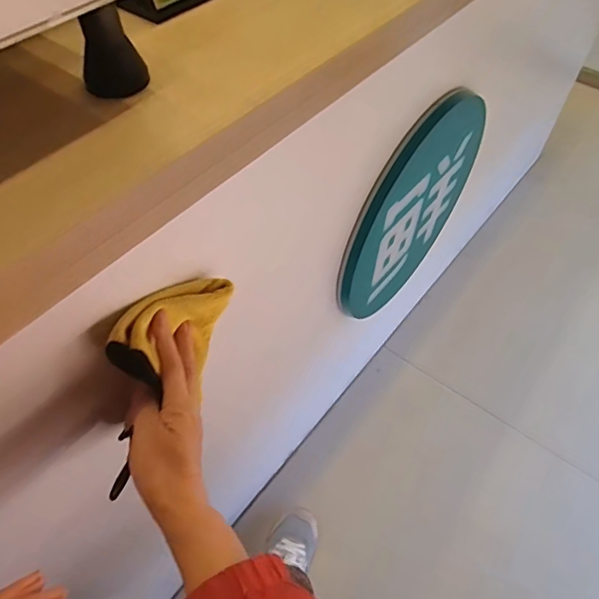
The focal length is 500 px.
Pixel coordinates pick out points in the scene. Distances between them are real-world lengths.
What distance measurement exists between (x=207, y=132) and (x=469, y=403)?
0.883 metres

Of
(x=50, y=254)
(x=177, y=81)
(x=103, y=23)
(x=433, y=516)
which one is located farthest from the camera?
(x=433, y=516)

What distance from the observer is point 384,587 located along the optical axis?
0.923m

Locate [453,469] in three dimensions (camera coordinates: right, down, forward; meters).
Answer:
(0.305, 0.337, 0.990)

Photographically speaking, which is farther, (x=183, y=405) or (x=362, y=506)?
(x=362, y=506)

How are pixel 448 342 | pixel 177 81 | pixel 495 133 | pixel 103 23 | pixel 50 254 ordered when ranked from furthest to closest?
pixel 495 133 → pixel 448 342 → pixel 177 81 → pixel 103 23 → pixel 50 254

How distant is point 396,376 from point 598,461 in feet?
1.661

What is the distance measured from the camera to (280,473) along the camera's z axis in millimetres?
1056

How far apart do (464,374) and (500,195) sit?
0.634 meters

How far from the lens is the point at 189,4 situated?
0.386 meters

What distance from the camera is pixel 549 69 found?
1236 mm

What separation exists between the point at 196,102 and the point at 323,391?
86.3cm

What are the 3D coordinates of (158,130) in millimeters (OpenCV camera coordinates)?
(-83, -99, 293)

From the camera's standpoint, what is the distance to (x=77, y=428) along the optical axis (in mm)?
420

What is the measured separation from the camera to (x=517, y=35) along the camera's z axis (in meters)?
1.130

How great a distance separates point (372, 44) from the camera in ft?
1.248

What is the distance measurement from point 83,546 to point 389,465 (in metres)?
0.639

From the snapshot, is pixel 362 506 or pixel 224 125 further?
pixel 362 506

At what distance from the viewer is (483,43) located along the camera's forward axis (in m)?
1.130

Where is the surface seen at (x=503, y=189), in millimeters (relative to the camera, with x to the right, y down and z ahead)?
(587, -316, 1439)

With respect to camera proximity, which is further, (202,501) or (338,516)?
(338,516)

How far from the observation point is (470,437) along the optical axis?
99.8 cm

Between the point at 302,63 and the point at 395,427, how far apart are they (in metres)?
0.868
